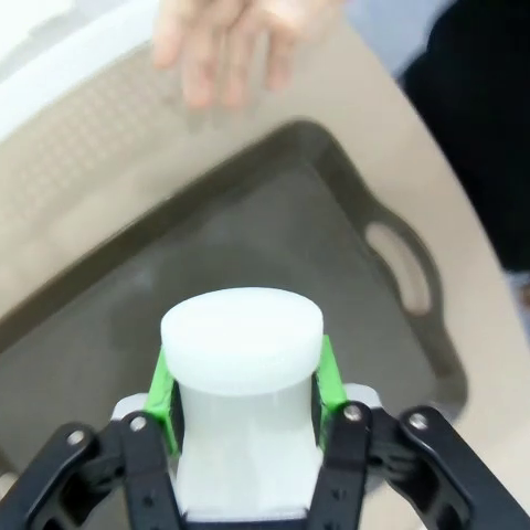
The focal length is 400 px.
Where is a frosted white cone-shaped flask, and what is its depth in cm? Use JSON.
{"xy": [242, 348], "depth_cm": 11.1}
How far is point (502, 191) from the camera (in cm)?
32.3
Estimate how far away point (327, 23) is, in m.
0.30
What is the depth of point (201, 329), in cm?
12.1
